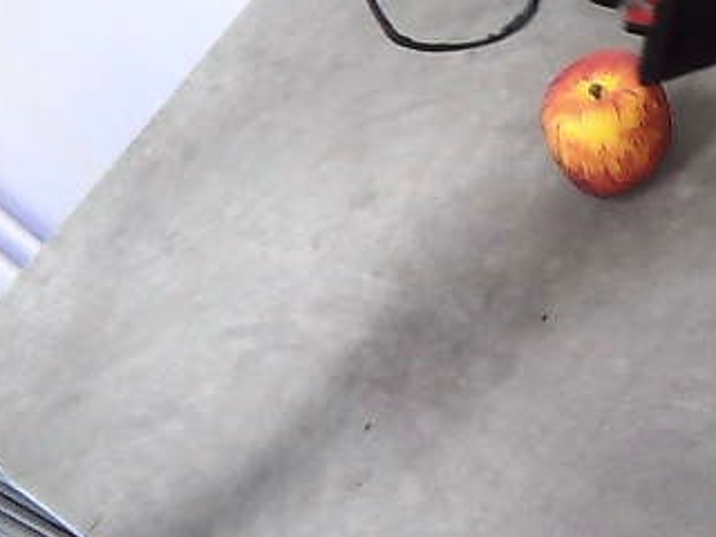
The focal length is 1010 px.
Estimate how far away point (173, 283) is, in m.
0.775
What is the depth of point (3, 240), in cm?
148.1
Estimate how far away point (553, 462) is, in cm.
50.5
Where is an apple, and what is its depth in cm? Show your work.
Position in the image: (607, 126)
Endpoints: (576, 60), (639, 186)
Size in pixels = √((639 - 576)² + (186 - 60)²) = 141 px
Actual size ≈ 7.8 cm
Depth = focal length × actual size / size in pixels = 1010 × 7.8 / 141 = 55.9 cm
